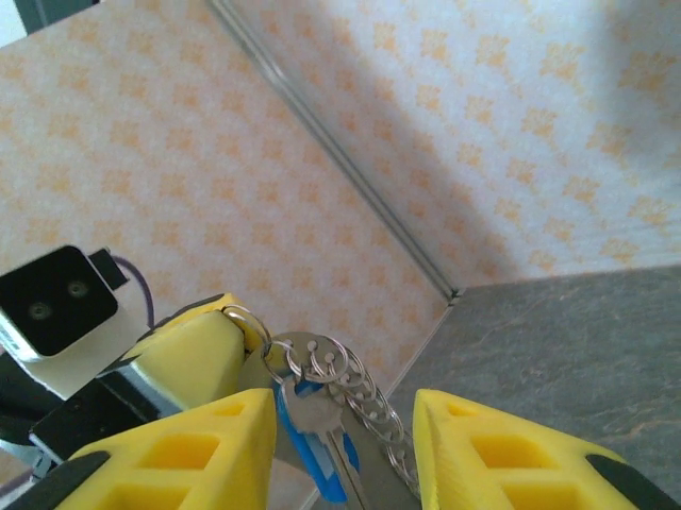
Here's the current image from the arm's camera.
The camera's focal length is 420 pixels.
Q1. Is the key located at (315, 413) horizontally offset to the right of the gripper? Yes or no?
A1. No

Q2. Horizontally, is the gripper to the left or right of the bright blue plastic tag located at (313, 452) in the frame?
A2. Right

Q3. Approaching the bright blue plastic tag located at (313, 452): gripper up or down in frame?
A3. Down

